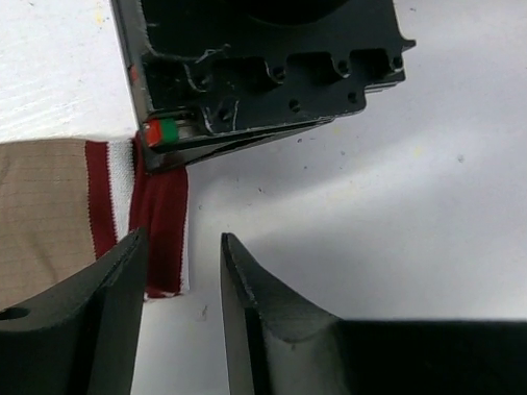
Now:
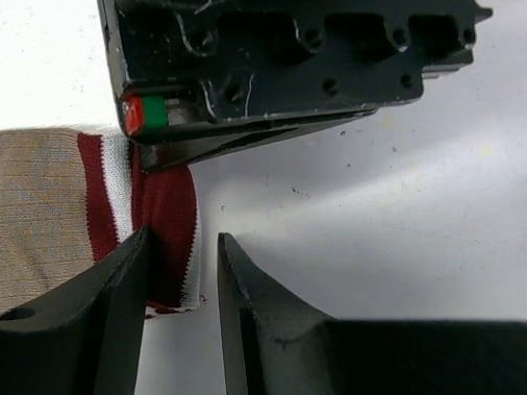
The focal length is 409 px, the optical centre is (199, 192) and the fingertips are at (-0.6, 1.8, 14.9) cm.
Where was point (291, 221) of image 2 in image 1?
[258, 216]
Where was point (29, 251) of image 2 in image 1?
[38, 246]
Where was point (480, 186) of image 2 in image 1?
[413, 181]
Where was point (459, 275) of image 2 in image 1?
[401, 256]
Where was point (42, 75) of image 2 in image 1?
[40, 94]
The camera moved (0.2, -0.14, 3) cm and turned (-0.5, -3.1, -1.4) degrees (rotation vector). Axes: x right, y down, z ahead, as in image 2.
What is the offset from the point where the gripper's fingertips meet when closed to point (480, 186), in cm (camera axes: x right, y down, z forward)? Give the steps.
Match in image 1: (413, 181)
Lens distortion: small
Without the rotation = (413, 181) rotated by (0.5, 3.1, 1.4) degrees = (442, 183)
Shift in x = 442 − 480 = -38 px
Pixels from centre = 442 − 199 = 243 px
Depth = (focal length × move right − pixels from centre × move ahead) / shift = (409 × 0.2 − 243 × 3) / (-38) = (81.8 − 729) / (-38) = -647.2 / (-38) = 17.0 cm
Right of the camera ≈ 11.9 cm
Down from the camera ≈ -0.3 cm
From the fingertips = (right, down, depth) − fingertips = (11.9, -0.3, 17.0) − (-0.6, 1.8, 14.9) = (12.5, -2.1, 2.1) cm
Is that point where the fingertips would close? no
